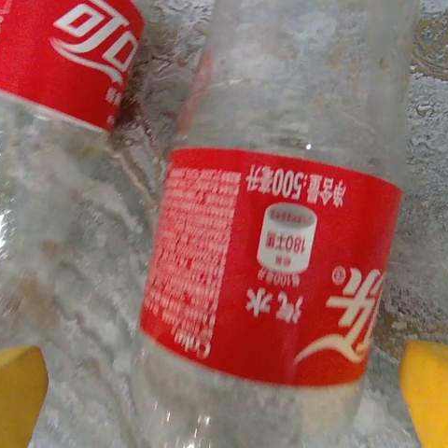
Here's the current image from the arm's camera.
> How far left/right must the TCP travel to sit in line with the red-labelled bottle at (x=274, y=271), in inches? Number only. Count right as positive.
+0.4
> What is the vertical displacement of the red-labelled bottle at (x=274, y=271) from the gripper axis in the gripper's frame, in inches? Number only. Count down as positive.
-1.3
